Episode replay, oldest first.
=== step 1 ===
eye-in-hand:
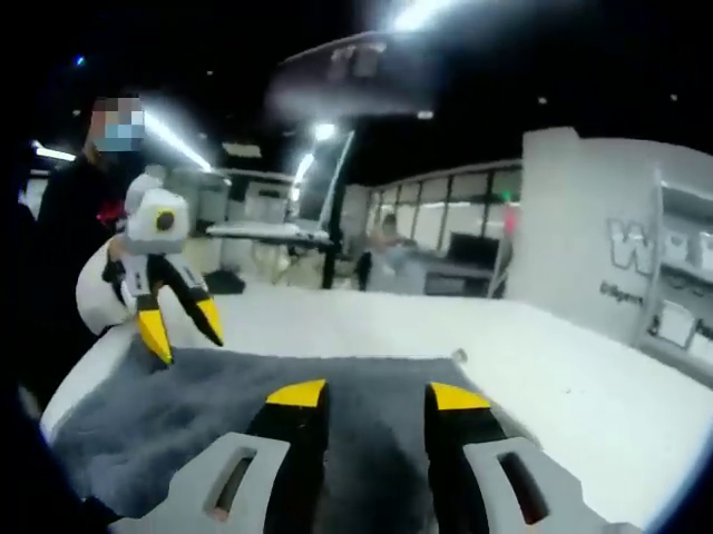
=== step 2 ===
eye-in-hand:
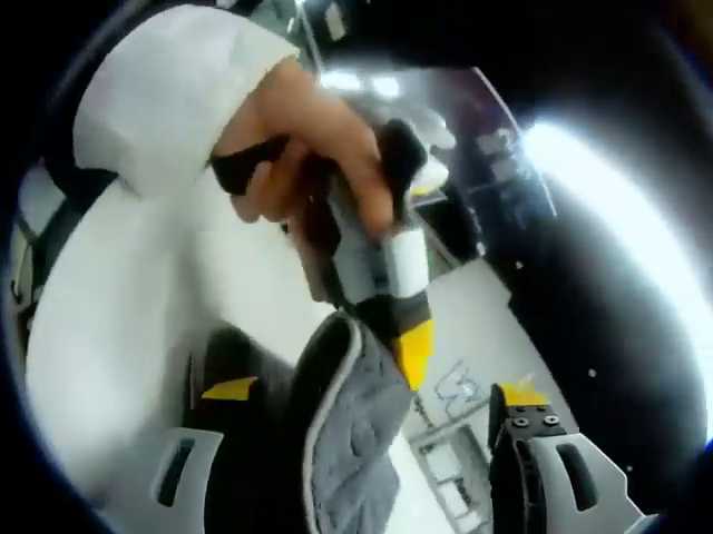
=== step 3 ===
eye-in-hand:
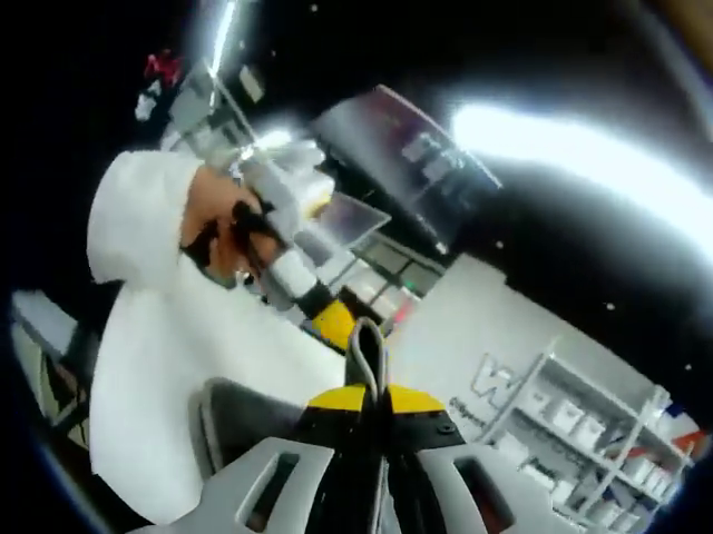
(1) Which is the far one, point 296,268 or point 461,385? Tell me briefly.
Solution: I'd go with point 461,385.
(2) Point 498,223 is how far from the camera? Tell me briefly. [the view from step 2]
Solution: Approximately 0.57 m.
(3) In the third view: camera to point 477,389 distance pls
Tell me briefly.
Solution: Its depth is about 2.32 m.
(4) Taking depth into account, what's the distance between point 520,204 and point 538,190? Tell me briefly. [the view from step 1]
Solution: Around 0.29 m.
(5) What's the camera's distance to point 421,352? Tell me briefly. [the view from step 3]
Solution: Maybe 2.79 m.
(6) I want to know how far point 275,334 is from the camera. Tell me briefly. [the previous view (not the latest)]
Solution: About 0.22 m from the camera.
